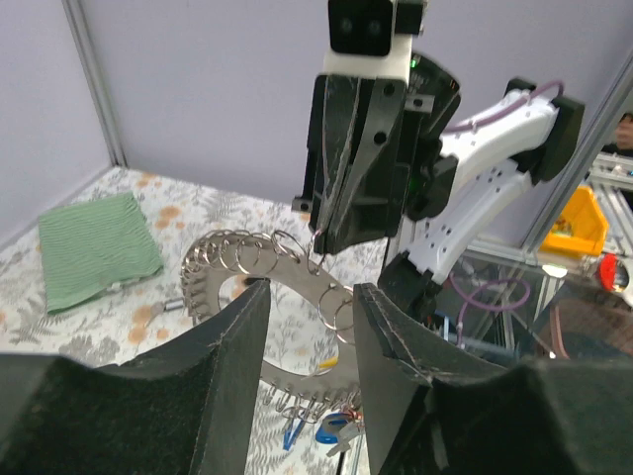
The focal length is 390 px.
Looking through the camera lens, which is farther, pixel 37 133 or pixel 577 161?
pixel 37 133

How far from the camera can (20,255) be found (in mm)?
714

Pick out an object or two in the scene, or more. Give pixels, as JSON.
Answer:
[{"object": "keyring", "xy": [294, 275]}]

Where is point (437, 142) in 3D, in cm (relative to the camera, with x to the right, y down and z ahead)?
(10.8, -9.1, 34.8)

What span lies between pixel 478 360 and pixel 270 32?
773mm

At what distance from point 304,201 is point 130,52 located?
0.766 meters

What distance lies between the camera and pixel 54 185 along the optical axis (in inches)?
32.98

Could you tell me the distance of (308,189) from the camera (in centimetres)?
27.6

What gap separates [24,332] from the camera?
0.595 m

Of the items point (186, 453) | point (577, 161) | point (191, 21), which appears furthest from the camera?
point (191, 21)

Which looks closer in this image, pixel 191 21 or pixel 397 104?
pixel 397 104

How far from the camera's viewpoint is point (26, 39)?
0.701 meters

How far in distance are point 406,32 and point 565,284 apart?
73.8cm

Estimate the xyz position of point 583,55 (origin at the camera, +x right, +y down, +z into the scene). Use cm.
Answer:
(42.1, -29.8, 60.7)

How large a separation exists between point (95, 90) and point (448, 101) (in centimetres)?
86.3

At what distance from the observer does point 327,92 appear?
0.781ft

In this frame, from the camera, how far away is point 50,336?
0.593m

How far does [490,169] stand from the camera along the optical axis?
0.533 meters
